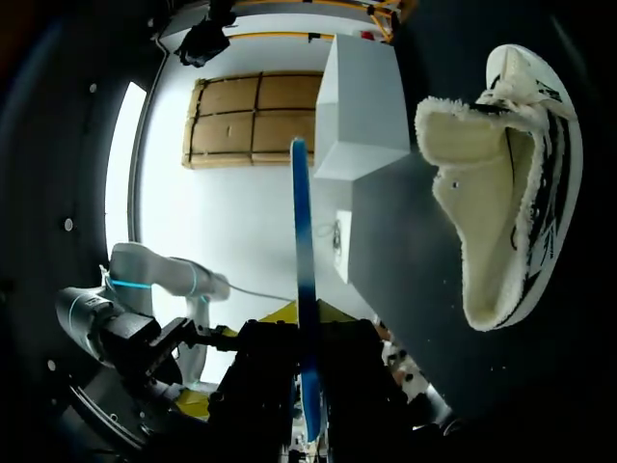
am i right that the spot at (418, 171) is further from camera than the spot at (439, 79)
Answer yes or no. yes
I want to know how far the spot at (362, 313) is from the camera. (Unit: inches) Tell me briefly. It's about 67.3 in away.
Please report the distance between the lens and the spot at (401, 327). (Unit: inches) Tell me briefly. Approximately 13.0 in.
Say whether the spot at (299, 105) is located less than 100 in from the camera that shot this. Answer yes or no. yes
What distance separates the spot at (275, 179) from the camera, in inches? Tell me briefly. Its depth is about 58.3 in.
